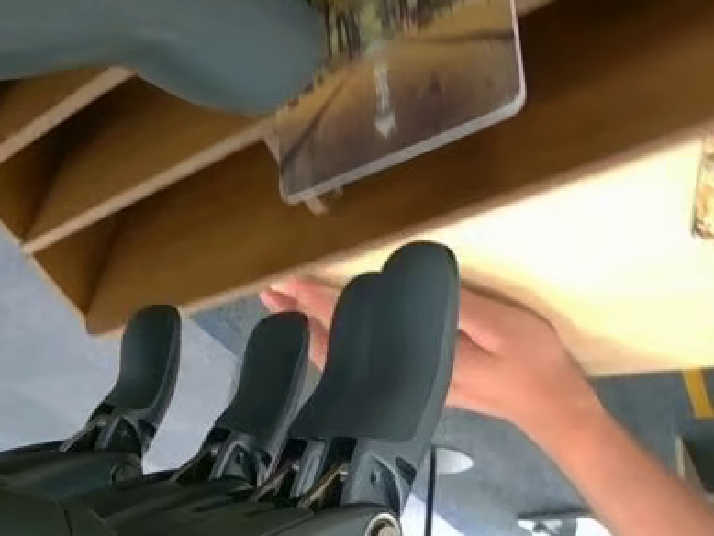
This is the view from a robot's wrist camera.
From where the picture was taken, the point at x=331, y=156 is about 0.15 meters away.
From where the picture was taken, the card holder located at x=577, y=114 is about 0.15 meters away.
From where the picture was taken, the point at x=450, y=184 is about 0.16 meters away.
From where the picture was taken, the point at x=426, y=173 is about 0.17 meters away.
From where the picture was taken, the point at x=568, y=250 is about 0.39 meters away.
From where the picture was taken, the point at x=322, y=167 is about 0.15 meters away.
